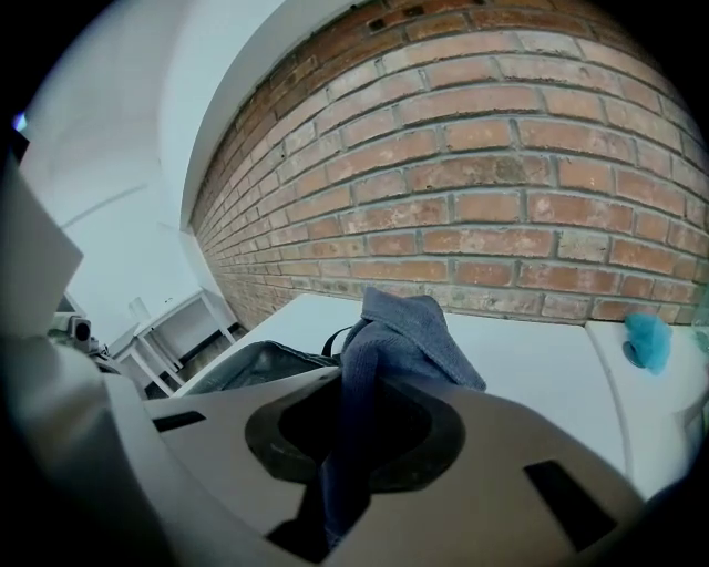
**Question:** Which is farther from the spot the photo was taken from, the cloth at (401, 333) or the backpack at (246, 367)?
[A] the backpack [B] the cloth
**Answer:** A

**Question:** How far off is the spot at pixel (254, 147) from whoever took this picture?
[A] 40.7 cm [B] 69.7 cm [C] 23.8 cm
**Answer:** A

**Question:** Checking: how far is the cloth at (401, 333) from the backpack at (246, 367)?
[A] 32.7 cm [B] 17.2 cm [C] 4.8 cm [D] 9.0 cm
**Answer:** B

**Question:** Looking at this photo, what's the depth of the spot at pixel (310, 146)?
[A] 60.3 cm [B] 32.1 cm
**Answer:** B

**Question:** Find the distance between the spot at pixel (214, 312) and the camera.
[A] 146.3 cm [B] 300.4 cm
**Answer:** A

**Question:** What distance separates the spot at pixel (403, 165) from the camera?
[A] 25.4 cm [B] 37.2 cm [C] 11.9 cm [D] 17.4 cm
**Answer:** A

